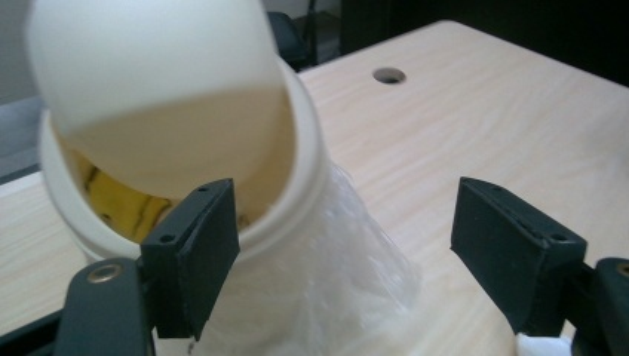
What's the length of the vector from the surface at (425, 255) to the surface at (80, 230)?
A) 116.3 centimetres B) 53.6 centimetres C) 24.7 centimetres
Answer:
C) 24.7 centimetres
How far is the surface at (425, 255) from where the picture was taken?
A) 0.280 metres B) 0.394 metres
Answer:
A) 0.280 metres
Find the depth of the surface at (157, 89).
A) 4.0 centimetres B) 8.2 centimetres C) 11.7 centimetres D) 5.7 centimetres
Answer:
C) 11.7 centimetres
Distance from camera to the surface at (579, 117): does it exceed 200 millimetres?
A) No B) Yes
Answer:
B) Yes
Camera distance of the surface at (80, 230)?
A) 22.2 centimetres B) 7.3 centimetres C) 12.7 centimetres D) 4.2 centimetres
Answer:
C) 12.7 centimetres
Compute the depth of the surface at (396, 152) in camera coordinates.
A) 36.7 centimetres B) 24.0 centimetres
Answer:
A) 36.7 centimetres
